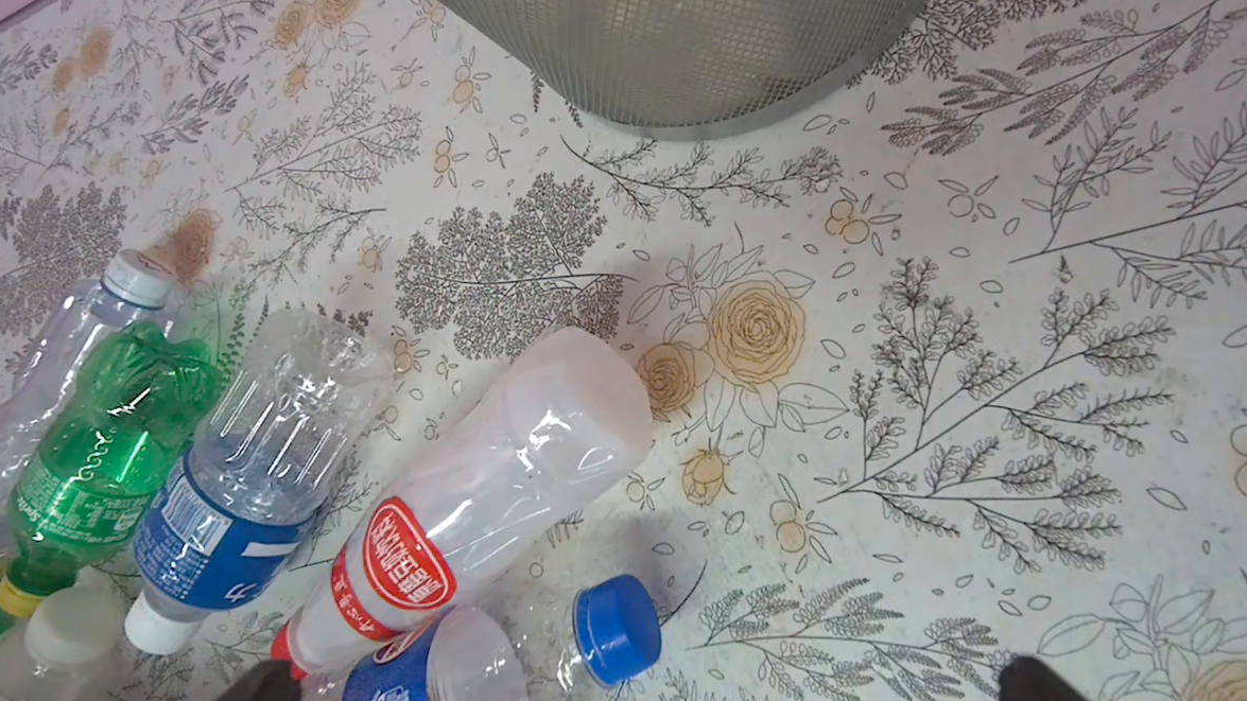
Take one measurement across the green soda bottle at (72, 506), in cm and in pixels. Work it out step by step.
True size: about 16.3 cm
Endpoints: (7, 611), (175, 342)
Apparent size = sqrt((175 - 7)^2 + (611 - 342)^2) = 317 px
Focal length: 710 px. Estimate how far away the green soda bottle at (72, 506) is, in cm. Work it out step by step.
Distance = focal length * true size / apparent size = 710 * 16.3 / 317 = 36.5 cm
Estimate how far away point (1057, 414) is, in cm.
23.0
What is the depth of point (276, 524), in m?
0.32
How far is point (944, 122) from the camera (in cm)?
26.3
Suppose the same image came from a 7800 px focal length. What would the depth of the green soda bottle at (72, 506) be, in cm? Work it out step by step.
Distance = focal length * true size / apparent size = 7800 * 16.3 / 317 = 401.1 cm
